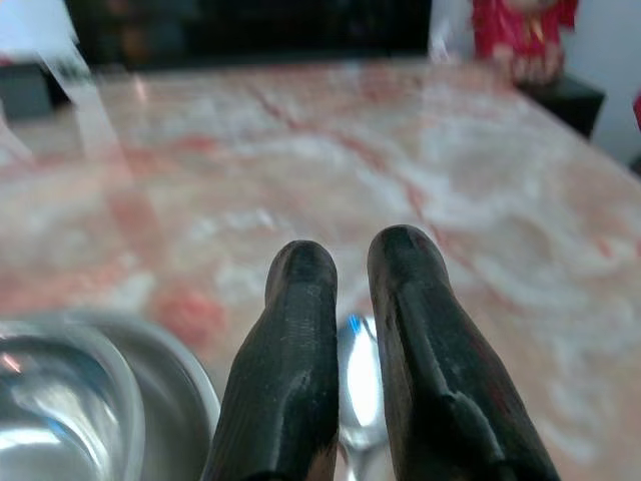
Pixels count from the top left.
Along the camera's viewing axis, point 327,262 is 96 mm out.
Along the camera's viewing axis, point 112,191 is 360 mm out.
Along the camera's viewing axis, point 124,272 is 264 mm out.
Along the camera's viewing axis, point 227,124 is 489 mm out.
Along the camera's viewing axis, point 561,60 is 1131 mm out.
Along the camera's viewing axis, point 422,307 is 69 mm out.
